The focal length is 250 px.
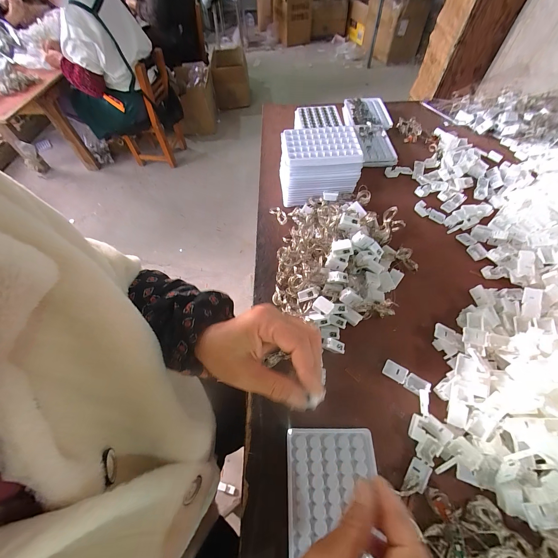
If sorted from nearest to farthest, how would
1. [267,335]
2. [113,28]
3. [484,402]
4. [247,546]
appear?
1. [267,335]
2. [247,546]
3. [484,402]
4. [113,28]

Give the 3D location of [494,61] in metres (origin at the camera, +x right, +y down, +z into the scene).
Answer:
(0.850, -0.856, 0.974)

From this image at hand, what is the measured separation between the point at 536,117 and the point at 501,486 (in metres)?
0.731

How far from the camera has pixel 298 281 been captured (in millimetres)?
350

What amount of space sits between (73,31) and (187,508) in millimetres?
1725

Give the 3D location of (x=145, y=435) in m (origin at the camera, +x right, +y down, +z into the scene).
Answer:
(-0.115, 0.135, 0.213)

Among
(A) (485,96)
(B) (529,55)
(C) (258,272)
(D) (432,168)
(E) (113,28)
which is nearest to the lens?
(C) (258,272)

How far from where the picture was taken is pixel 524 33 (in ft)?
2.744

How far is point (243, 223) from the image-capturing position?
58.32 inches

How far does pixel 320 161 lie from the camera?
0.398 m

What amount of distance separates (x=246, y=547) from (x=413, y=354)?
282 millimetres

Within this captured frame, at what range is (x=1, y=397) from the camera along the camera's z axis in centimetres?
11.4

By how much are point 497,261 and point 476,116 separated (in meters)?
0.435

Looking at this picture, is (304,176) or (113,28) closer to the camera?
(304,176)

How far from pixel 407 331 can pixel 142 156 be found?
1.952m

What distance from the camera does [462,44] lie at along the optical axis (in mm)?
966

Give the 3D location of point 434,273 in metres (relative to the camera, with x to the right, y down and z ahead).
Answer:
(0.256, -0.009, 0.407)

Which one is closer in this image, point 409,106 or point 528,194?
point 528,194

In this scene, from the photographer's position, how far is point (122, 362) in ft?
0.666

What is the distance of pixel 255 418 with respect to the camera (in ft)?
0.980

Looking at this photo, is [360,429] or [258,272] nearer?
[360,429]

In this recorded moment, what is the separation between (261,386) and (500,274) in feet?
1.374

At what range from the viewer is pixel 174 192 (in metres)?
1.573
